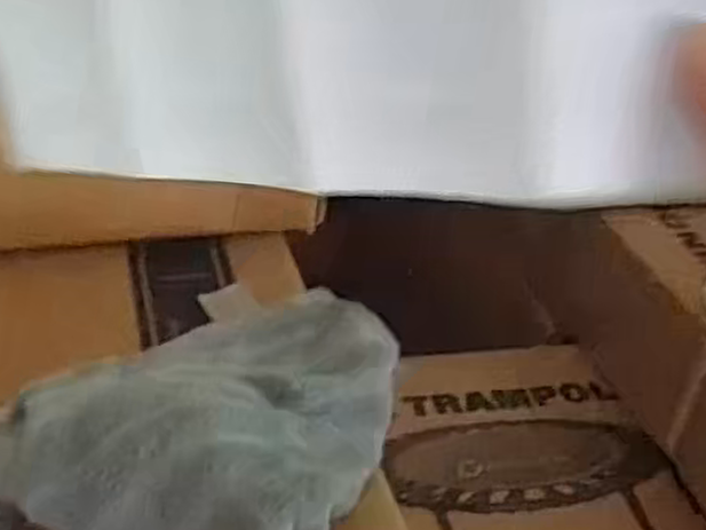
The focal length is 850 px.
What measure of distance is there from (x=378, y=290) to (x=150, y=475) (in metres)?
0.563

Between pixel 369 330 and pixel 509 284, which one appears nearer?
pixel 369 330

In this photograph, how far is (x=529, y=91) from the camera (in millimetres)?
259

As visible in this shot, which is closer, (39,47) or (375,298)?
(39,47)

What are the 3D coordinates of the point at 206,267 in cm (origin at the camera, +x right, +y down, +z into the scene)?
(-9.3, 0.1, 53.4)

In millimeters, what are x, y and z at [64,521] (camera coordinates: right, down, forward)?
(-115, 102, 326)

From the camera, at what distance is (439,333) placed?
0.826 m

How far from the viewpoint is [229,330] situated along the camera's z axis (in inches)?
18.79

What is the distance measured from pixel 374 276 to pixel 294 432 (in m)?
0.494

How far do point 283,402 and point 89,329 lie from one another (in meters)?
0.140

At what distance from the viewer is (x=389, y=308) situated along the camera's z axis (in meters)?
0.864

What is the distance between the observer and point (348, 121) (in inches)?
11.39

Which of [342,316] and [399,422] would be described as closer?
[342,316]

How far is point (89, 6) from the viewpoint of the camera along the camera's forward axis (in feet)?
1.070

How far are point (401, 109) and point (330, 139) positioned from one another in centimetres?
2.8

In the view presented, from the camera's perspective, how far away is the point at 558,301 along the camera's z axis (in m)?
0.739

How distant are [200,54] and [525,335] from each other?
0.510 meters

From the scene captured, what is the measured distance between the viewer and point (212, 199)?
53.5 centimetres

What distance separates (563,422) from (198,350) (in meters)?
0.275

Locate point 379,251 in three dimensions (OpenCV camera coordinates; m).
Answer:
(0.025, -0.014, 0.877)

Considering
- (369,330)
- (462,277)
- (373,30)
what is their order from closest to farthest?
(373,30), (369,330), (462,277)

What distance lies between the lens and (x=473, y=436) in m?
0.583

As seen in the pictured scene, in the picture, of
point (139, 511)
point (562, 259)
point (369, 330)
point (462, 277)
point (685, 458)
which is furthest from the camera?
point (462, 277)
